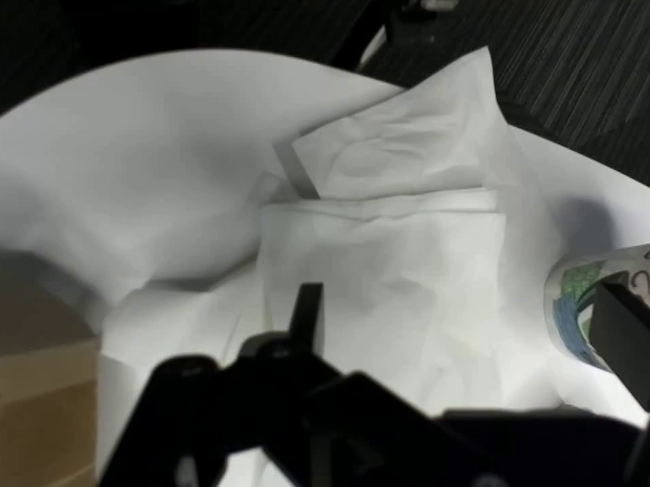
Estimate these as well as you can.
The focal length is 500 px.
measured depth of the spot at [30, 442]	15.3 centimetres
sensor-to-spot at [599, 134] distance	131.4 centimetres
range to the spot at [11, 465]	14.8 centimetres
depth gap the spot at [432, 230] vs the spot at [39, 378]	8.6 centimetres
larger camera distance the spot at [354, 354] or the spot at [554, 21]	the spot at [554, 21]
the spot at [599, 134] to the spot at [432, 230] straight line	131.3 centimetres
